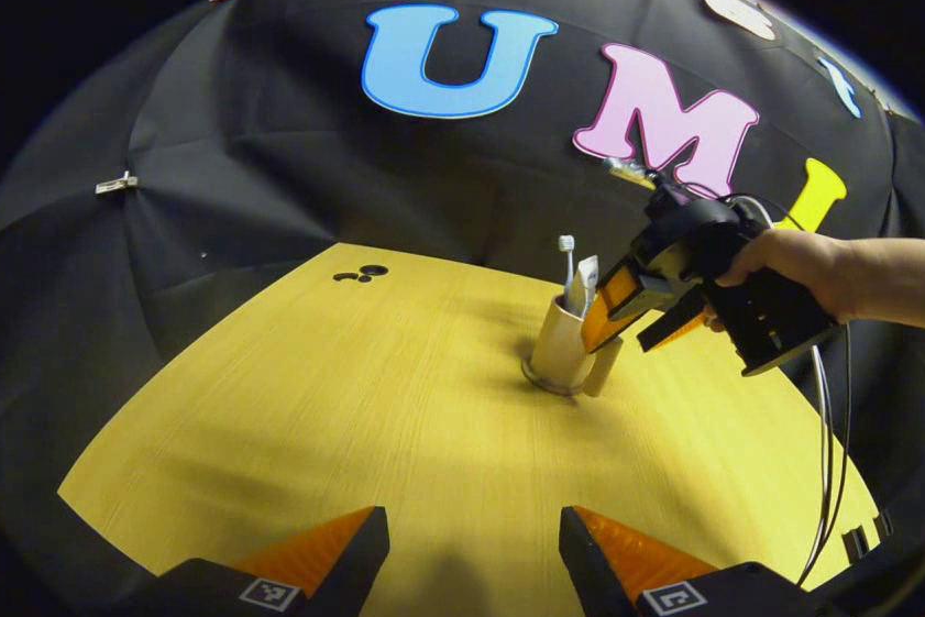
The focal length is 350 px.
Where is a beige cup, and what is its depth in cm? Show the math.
Position in the image: (565, 371)
Endpoints: (539, 336), (610, 370)
Size in the image = sqrt((610 - 539)**2 + (370 - 336)**2) = 79 px
Real size ~ 9.5 cm
Distance = focal length * real size / size in the image = 350 * 9.5 / 79 = 42.1 cm
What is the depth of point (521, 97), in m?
0.43
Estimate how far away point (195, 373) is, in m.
0.31
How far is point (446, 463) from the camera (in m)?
0.30
